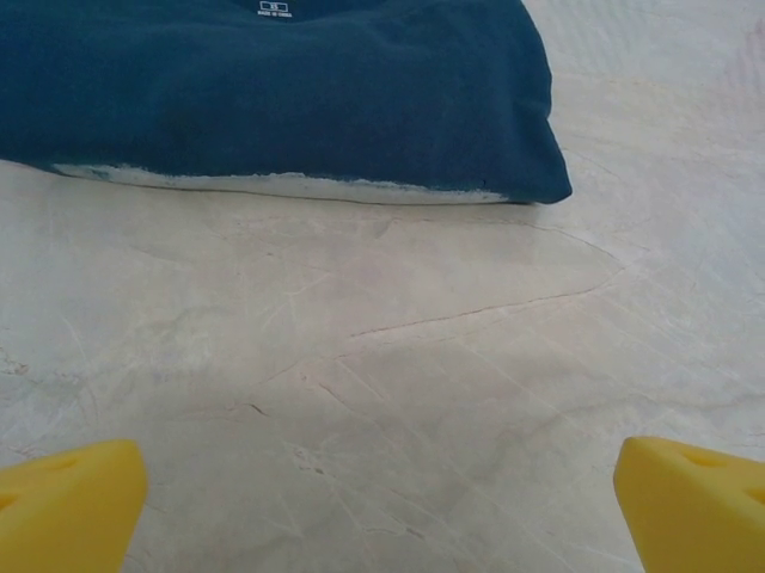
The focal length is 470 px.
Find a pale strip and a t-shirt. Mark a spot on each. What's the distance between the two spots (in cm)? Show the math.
Pale strip: at (240, 182), depth ≈ 18.7 cm
T-shirt: at (276, 97), depth ≈ 17.2 cm
Offset across the image ≈ 3.3 cm
Depth offset = 18.7 − 17.2 = 1.5 cm
Straight-line distance = √(offset across the image² + depth offset²) = √(3.3² + 1.5²) = 3.6 cm
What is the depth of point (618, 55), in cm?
29.9
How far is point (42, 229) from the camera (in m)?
0.181
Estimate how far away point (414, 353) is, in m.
0.163
